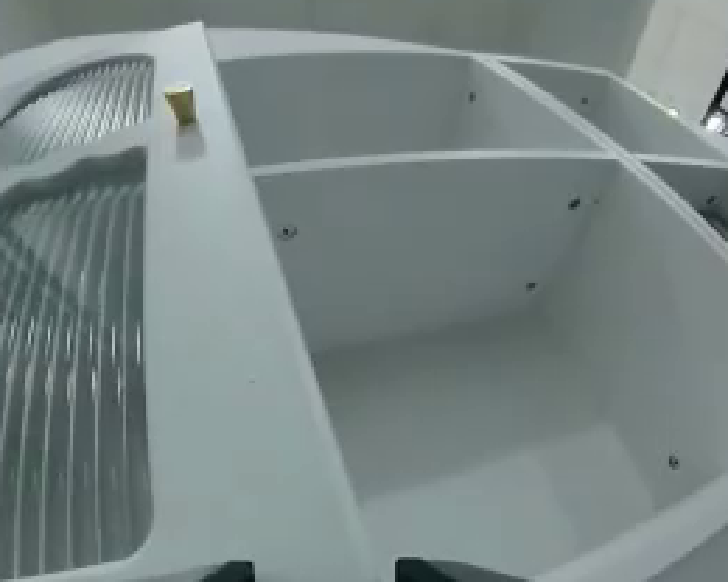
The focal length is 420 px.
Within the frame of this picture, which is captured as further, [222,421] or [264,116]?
[264,116]

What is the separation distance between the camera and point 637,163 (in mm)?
429

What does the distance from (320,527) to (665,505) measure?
486mm

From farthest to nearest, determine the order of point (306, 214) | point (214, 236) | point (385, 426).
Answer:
1. point (385, 426)
2. point (306, 214)
3. point (214, 236)

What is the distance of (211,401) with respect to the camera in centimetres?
11.7

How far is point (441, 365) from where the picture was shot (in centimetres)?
50.6

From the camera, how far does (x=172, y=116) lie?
0.221 m

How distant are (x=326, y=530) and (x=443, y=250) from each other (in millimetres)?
371

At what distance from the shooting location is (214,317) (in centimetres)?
13.3

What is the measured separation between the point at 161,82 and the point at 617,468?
1.892ft

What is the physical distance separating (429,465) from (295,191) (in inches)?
11.78

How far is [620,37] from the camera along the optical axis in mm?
4028

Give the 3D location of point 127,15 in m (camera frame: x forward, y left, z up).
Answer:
(3.273, 2.070, 2.613)

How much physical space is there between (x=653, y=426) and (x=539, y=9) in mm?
4981

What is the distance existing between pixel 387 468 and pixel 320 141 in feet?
1.581

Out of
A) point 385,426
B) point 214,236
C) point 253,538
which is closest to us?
point 253,538

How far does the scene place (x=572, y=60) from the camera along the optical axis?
4.348 m

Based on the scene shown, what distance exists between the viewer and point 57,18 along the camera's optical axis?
303.1cm

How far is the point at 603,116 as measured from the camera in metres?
0.742

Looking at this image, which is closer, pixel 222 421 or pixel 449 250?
pixel 222 421

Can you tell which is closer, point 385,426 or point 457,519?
point 457,519

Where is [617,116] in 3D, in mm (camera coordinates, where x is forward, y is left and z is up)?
(714, -462, 329)

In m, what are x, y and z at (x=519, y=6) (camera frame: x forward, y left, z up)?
(4.042, -1.640, 2.995)
